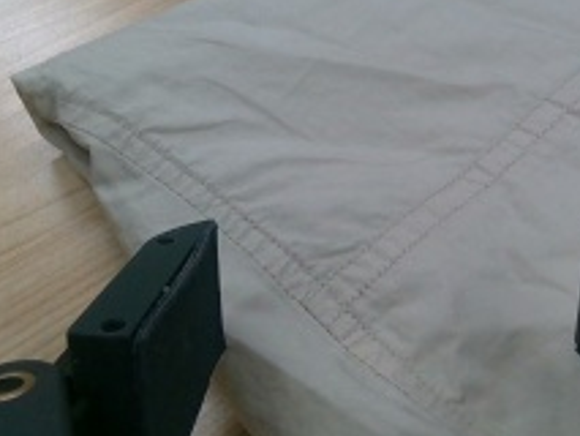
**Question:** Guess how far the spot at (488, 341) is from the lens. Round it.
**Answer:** 10 centimeters

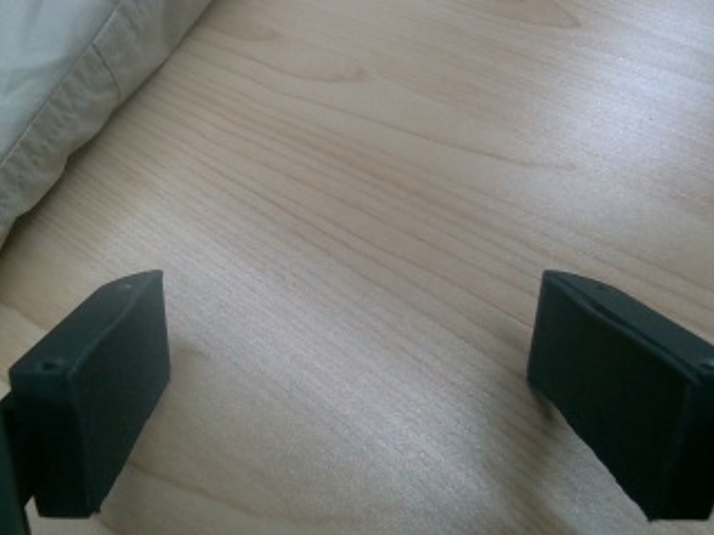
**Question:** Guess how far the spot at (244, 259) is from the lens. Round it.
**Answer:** 11 centimeters

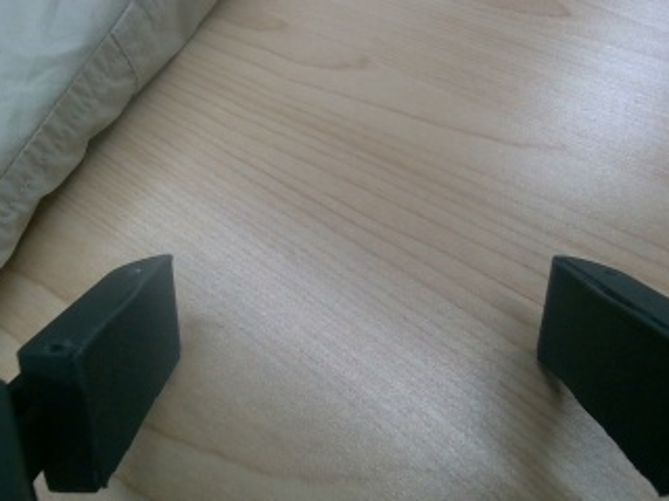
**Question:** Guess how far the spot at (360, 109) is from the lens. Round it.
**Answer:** 14 centimeters

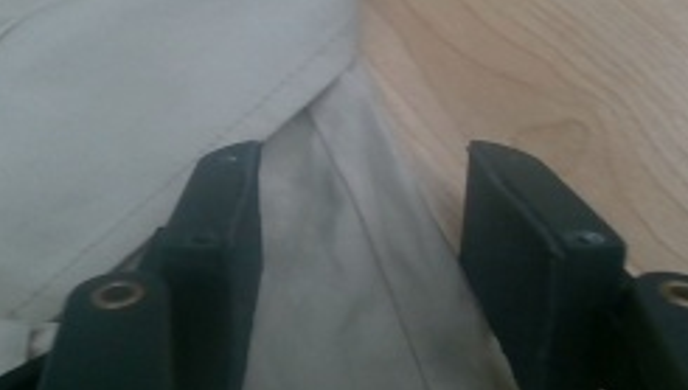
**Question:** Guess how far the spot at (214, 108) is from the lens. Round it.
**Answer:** 10 centimeters

